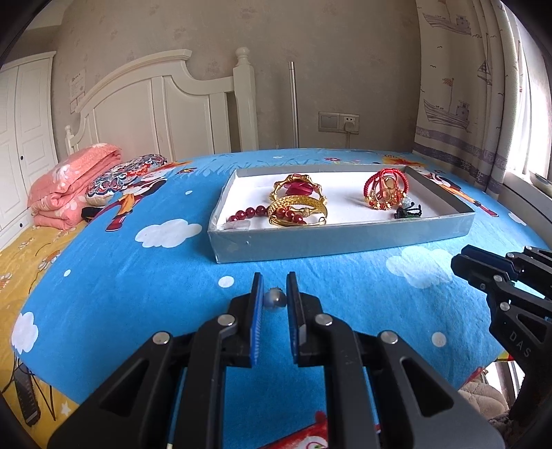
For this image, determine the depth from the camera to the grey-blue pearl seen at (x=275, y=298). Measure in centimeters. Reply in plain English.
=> In this image, the depth of the grey-blue pearl seen at (x=275, y=298) is roughly 12.2 cm.
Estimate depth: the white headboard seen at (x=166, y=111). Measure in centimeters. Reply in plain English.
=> The white headboard seen at (x=166, y=111) has a depth from the camera of 80.9 cm.
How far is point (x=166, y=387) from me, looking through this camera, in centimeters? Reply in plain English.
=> The camera is separated from point (x=166, y=387) by 4.6 cm.
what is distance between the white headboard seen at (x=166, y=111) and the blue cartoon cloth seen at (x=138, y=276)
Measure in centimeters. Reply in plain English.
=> In the real scene, the white headboard seen at (x=166, y=111) and the blue cartoon cloth seen at (x=138, y=276) are separated by 96.6 cm, point to point.
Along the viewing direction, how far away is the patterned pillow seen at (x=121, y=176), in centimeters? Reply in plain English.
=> The patterned pillow seen at (x=121, y=176) sits 57.6 cm from the camera.
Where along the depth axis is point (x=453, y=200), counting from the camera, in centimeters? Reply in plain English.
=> Measured from the camera, point (x=453, y=200) is 20.7 cm away.
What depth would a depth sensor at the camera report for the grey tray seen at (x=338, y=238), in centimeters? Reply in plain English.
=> The z-distance from the camera to the grey tray seen at (x=338, y=238) is 16.8 cm.
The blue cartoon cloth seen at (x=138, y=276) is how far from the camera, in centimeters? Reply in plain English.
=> In this image, the depth of the blue cartoon cloth seen at (x=138, y=276) is roughly 16.3 cm.
